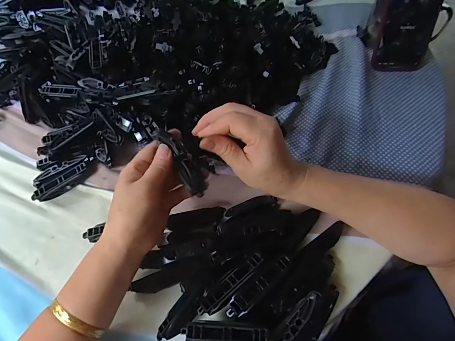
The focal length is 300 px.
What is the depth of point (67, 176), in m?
0.392
